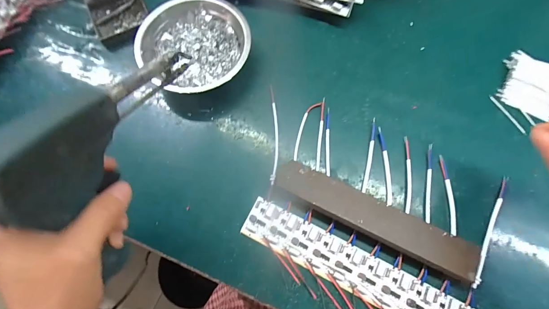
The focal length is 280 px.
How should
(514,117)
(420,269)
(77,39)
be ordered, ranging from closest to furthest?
(420,269)
(514,117)
(77,39)

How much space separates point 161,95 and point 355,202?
0.847 ft

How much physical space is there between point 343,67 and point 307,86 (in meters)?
0.053

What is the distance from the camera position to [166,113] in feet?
1.105

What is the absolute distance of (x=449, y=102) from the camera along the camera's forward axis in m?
0.339

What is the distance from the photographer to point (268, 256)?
289 mm

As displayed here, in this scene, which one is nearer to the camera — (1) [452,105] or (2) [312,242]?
(2) [312,242]

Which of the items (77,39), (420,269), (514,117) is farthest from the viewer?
(77,39)

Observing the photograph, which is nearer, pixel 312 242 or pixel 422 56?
pixel 312 242

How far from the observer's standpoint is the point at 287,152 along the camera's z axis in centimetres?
31.7

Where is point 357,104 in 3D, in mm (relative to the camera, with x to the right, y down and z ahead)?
(99, -60, 340)

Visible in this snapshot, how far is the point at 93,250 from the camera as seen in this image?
18.4cm

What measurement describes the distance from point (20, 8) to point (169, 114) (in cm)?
24.9

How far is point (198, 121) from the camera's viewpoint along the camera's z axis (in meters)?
0.334

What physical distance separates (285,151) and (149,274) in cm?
78.2

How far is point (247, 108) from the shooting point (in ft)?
1.107

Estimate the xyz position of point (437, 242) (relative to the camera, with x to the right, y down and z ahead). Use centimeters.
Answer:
(15.5, 8.3, 27.2)

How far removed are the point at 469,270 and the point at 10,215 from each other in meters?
0.350

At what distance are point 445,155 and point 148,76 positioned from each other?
0.312 meters

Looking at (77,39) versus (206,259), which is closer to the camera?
(206,259)

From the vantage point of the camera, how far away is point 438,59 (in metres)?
0.358

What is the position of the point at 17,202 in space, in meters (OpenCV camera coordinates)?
(-0.139, 0.026, 0.152)

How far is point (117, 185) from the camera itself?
0.698ft
